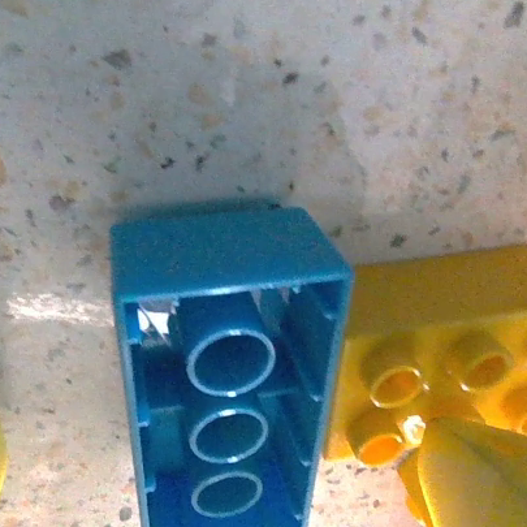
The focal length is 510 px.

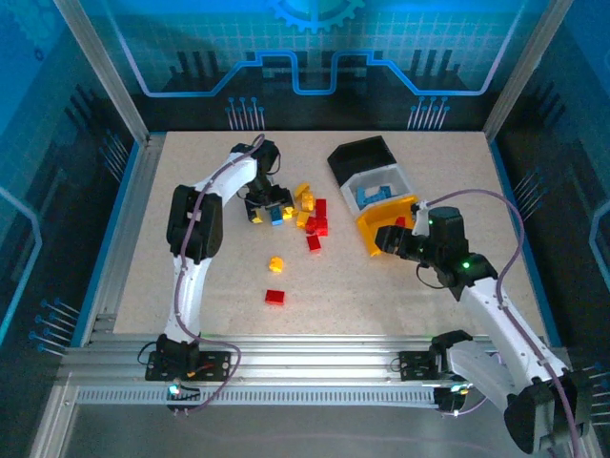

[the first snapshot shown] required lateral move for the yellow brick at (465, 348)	right
